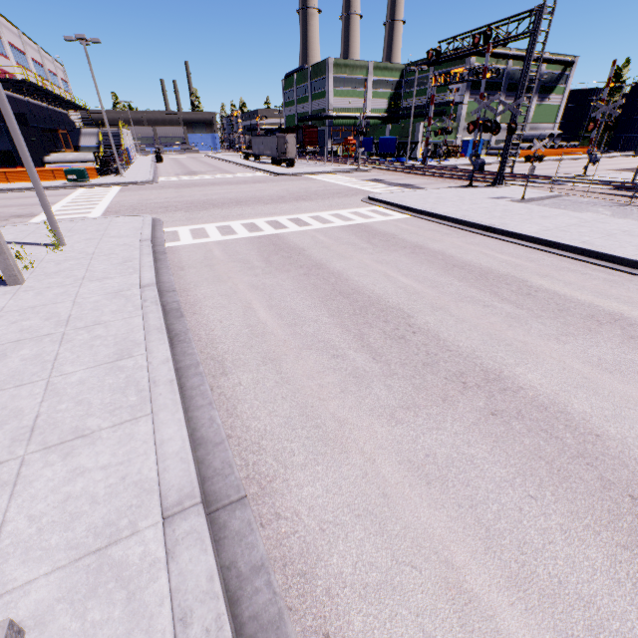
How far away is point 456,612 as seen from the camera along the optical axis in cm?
244

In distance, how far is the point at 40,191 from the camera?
9469mm

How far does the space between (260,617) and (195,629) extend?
18.5 inches

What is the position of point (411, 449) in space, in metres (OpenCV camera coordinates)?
(1.08, 1.52, 3.73)

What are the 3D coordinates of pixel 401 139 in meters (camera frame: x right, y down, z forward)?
(13.91, -30.42, 53.94)

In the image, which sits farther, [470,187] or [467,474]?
[470,187]

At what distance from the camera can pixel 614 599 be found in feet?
8.20

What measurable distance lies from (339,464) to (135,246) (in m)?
9.74

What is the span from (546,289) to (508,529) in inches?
253

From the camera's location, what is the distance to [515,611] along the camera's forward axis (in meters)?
2.44

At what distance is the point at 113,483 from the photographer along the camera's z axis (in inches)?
122

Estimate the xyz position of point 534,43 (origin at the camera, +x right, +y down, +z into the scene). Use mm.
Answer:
(11618, -14838, 17172)

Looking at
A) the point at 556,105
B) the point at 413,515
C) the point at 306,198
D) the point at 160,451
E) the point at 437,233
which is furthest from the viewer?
the point at 556,105

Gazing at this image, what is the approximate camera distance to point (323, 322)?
632cm

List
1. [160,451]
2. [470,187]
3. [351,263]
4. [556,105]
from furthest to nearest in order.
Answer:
1. [556,105]
2. [470,187]
3. [351,263]
4. [160,451]

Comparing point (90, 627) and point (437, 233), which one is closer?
point (90, 627)

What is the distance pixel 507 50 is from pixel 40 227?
6728cm

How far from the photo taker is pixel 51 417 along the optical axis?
388 cm

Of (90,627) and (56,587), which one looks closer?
(90,627)

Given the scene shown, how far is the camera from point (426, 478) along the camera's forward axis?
340 cm

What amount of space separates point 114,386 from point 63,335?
6.87 ft

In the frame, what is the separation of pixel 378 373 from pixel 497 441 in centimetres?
177

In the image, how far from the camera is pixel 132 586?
2389mm
